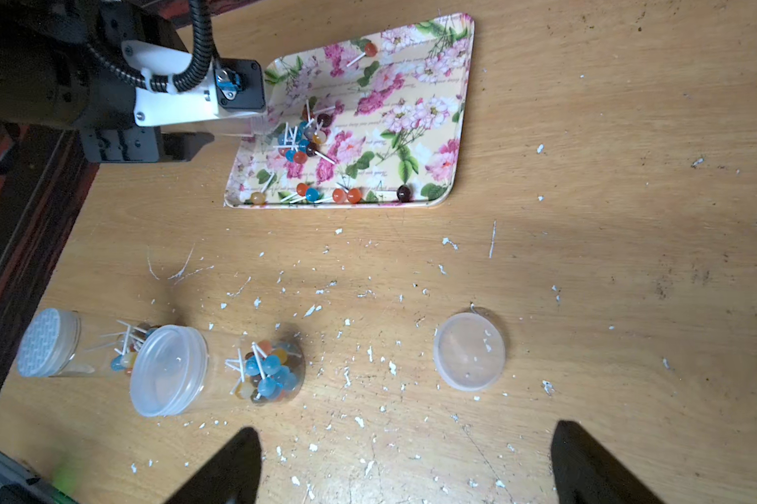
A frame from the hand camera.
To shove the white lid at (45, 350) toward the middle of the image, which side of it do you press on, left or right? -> Left
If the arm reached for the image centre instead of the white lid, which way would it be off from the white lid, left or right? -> Right
